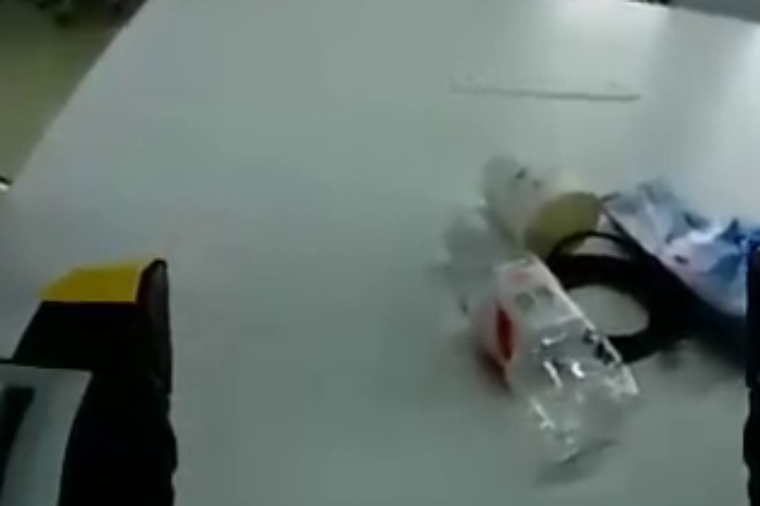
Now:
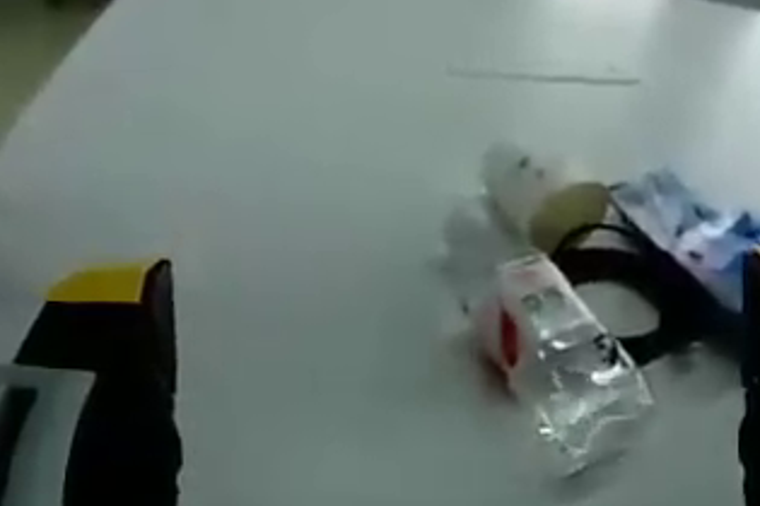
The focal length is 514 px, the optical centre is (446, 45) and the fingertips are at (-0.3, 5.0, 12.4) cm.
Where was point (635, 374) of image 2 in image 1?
[621, 367]
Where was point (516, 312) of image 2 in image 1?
[510, 309]
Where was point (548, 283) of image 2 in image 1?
[540, 283]
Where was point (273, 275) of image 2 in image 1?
[284, 280]
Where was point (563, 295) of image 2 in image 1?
[553, 294]
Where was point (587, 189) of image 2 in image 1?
[580, 198]
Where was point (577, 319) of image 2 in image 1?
[567, 315]
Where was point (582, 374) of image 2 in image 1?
[570, 365]
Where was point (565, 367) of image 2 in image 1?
[557, 360]
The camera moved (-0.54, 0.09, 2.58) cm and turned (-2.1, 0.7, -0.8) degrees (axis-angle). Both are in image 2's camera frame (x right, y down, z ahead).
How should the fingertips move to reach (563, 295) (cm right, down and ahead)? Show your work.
Same point in image 1: (553, 294)
Lens distortion: large, but it mostly cancels out here
Without the rotation = (553, 294) rotated by (2.1, -0.7, 0.8) degrees = (541, 272)
Disparity in y = 272 - 295 = -23 px
Pixels from centre = 272 - 45 = 227 px
Depth = (focal length · move down - pixels from centre · move ahead) / disparity = (514 · 0.09 - 227 · 2.58) / (-23) = (46.26 - 585.66) / (-23) = -539.4 / (-23) = 23.5 cm
Right of the camera ≈ 6.0 cm
Down from the camera ≈ 12.7 cm
From the fingertips = (right, down, depth) - fingertips = (6.0, 12.7, 23.5) - (-0.3, 5.0, 12.4) = (6.3, 7.7, 11.1) cm
Between the fingers? no
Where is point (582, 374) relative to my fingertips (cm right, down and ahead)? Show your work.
Same point in image 1: (570, 365)
Lens distortion: large, but it mostly cancels out here
Without the rotation = (570, 365) rotated by (2.1, -0.7, 0.8) degrees = (557, 340)
Disparity in y = 340 - 374 = -34 px
Pixels from centre = 340 - 45 = 295 px
Depth = (focal length · move down - pixels from centre · move ahead) / disparity = (514 · 0.09 - 295 · 2.58) / (-34) = (46.26 - 761.1) / (-34) = -714.84 / (-34) = 21.0 cm
Right of the camera ≈ 6.8 cm
Down from the camera ≈ 16.3 cm
From the fingertips = (right, down, depth) - fingertips = (6.8, 16.3, 21.0) - (-0.3, 5.0, 12.4) = (7.1, 11.3, 8.6) cm
Between the fingers? no
